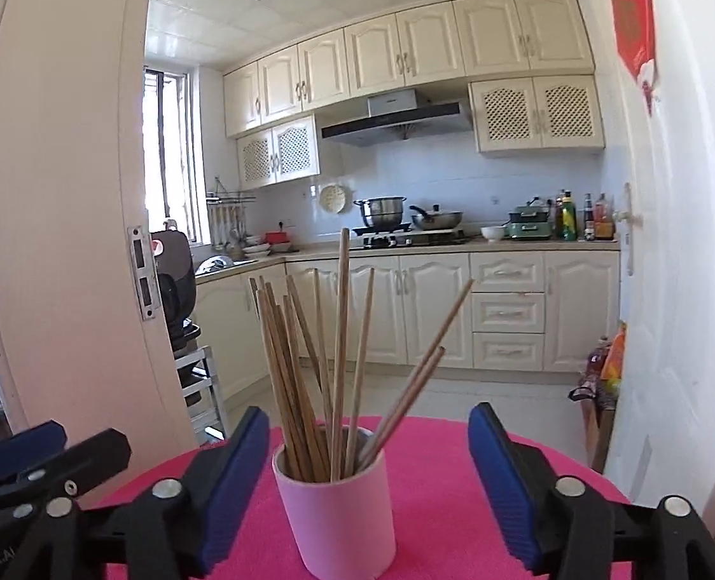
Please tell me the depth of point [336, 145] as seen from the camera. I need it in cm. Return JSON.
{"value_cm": 273.7}

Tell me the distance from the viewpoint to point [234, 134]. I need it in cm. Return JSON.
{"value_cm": 277.4}

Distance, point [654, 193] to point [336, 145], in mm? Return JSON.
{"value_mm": 2415}

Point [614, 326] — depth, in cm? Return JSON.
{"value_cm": 172.5}

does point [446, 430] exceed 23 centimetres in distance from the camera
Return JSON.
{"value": true}

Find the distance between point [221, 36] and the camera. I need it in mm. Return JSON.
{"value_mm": 2101}

